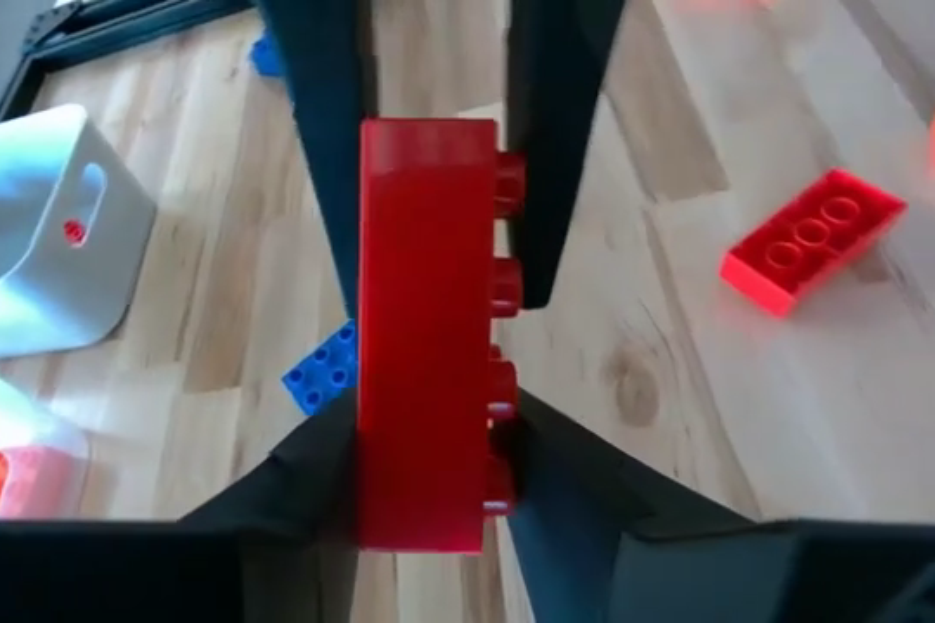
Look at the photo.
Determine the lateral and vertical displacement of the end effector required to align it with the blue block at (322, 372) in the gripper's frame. left 4.2 cm, down 6.4 cm
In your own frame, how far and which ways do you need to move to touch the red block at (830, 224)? right 17.6 cm, up 1.2 cm, forward 13.6 cm
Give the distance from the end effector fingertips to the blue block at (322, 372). 17.0 cm
